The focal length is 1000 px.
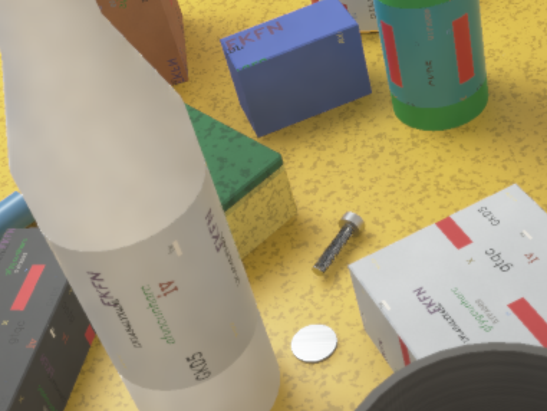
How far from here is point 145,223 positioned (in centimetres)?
31.2

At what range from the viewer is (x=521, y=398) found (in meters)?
0.300

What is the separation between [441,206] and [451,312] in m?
0.107

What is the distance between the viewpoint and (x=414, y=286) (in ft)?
1.224

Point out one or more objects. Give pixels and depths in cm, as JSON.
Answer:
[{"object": "bottle", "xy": [108, 163], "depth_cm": 29.6}, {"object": "coin", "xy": [315, 344], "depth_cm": 41.5}, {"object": "box", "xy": [297, 65], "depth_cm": 50.4}, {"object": "bolt", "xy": [338, 243], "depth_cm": 44.5}]

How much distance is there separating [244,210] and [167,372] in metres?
0.110

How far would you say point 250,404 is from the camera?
0.386 metres

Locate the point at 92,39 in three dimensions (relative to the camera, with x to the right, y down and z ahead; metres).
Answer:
(-0.052, -0.048, 0.287)

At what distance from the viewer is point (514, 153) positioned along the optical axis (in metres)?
0.473

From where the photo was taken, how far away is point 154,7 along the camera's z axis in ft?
1.781

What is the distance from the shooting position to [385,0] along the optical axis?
0.456 metres

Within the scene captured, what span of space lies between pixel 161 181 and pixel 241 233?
0.149 meters

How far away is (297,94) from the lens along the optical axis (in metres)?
0.515

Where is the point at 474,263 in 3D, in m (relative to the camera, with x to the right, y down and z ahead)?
(0.075, 0.022, 0.375)
